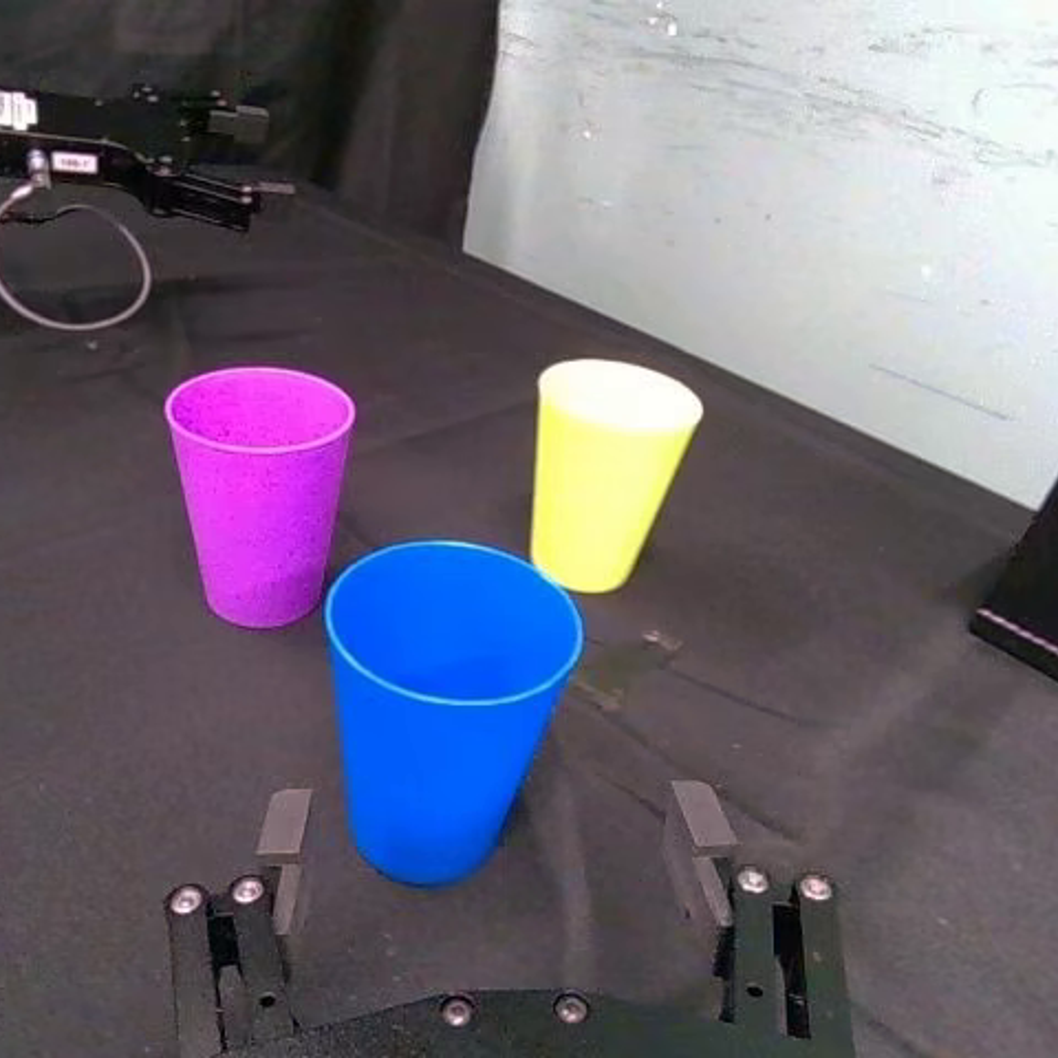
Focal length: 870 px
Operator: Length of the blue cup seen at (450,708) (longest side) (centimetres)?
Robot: 8.9 centimetres
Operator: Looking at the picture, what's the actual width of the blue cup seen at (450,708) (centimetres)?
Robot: 5.7 centimetres
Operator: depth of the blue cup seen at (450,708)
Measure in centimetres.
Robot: 18.9 centimetres
